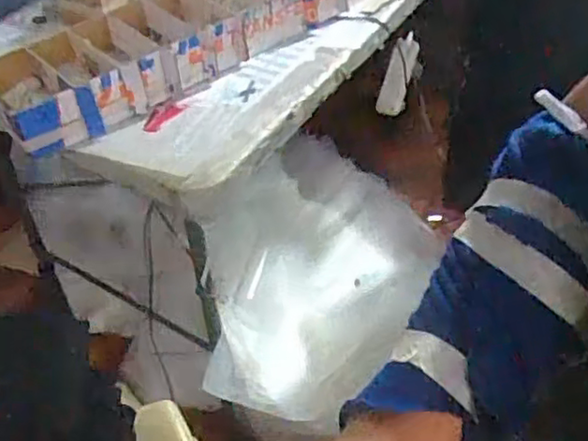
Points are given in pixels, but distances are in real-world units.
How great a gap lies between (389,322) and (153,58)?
0.552 meters

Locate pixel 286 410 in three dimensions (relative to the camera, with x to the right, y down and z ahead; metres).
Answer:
(-0.014, 0.298, 1.028)

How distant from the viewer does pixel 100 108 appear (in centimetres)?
88.7

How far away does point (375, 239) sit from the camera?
139.7 cm

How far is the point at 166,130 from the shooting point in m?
0.884

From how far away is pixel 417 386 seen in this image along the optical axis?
1.014 ft

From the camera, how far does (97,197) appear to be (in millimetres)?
1342

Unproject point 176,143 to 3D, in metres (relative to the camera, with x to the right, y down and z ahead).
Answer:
(-0.157, -0.103, 0.857)

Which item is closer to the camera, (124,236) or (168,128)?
(168,128)

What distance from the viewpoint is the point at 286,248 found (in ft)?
4.251

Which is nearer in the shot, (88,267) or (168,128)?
(168,128)

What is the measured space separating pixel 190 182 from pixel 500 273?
0.532 meters

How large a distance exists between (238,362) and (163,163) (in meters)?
0.411

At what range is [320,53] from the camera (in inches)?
39.96

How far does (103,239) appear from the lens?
143.1 centimetres

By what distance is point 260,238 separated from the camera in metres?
1.278

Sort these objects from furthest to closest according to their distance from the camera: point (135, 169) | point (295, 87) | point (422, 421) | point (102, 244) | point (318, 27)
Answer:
1. point (102, 244)
2. point (318, 27)
3. point (295, 87)
4. point (135, 169)
5. point (422, 421)

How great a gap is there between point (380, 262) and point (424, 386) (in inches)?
42.25

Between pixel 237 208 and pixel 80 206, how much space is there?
0.353 meters

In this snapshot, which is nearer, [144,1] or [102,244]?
[144,1]

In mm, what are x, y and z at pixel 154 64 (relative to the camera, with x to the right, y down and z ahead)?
(-197, -219, 896)

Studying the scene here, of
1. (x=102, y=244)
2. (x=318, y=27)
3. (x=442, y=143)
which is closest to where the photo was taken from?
(x=318, y=27)

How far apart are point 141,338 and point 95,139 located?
31.10 inches
